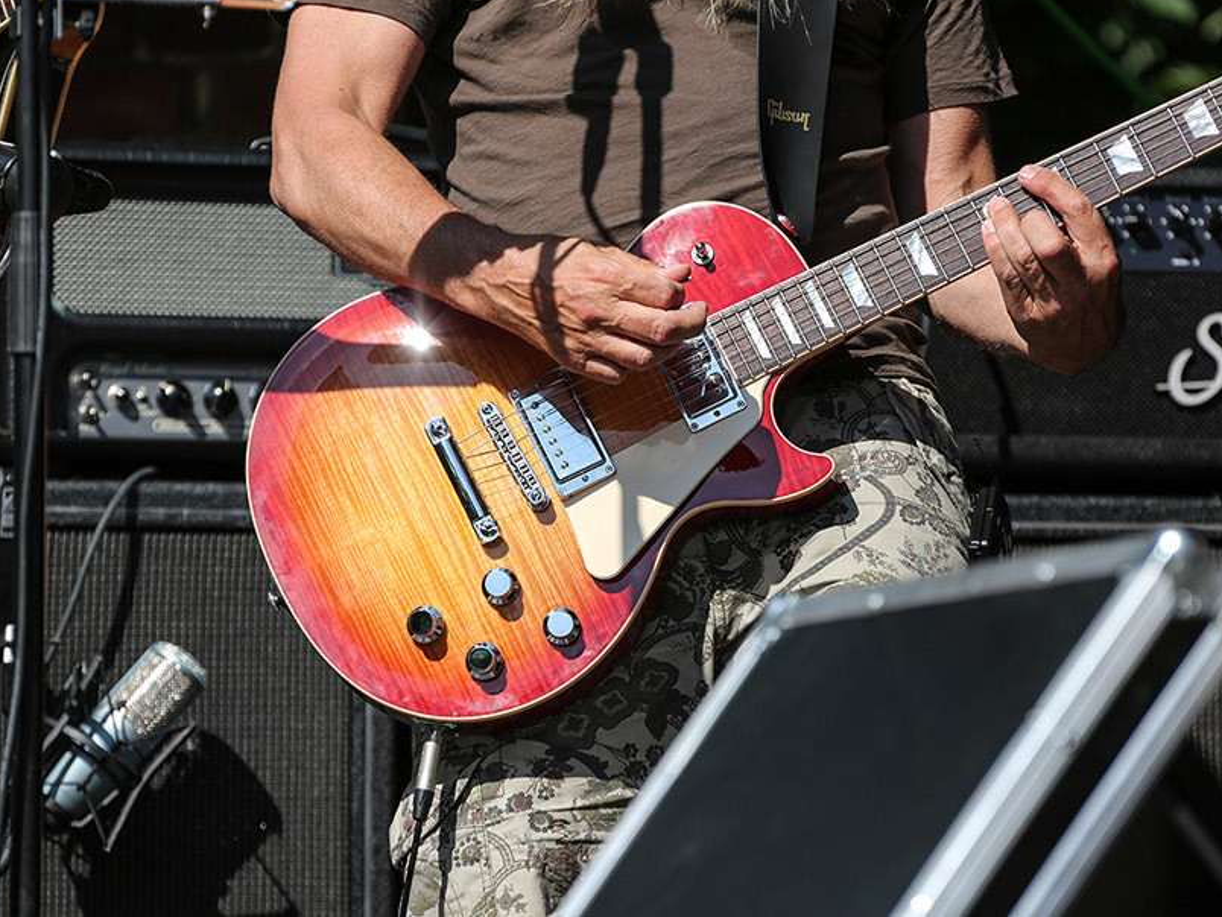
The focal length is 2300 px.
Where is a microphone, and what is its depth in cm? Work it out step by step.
Pixel: (122, 732)
Endpoints: (52, 817), (189, 654)
Size in the image = sqrt((189 - 52)^2 + (817 - 654)^2) = 213 px
Real size ≈ 16.3 cm
Depth = focal length * real size / size in the image = 2300 * 16.3 / 213 = 176.0 cm
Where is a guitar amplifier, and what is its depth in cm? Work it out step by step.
Pixel: (180, 304)
Endpoints: (104, 456), (256, 152)
Size in the image = sqrt((256 - 104)^2 + (456 - 152)^2) = 340 px
Real size ≈ 27.7 cm
Depth = focal length * real size / size in the image = 2300 * 27.7 / 340 = 187.4 cm
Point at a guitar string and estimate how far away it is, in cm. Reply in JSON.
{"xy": [1082, 168], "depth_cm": 158.9}
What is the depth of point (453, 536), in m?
1.513
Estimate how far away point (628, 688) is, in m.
1.515
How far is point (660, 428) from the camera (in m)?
1.529
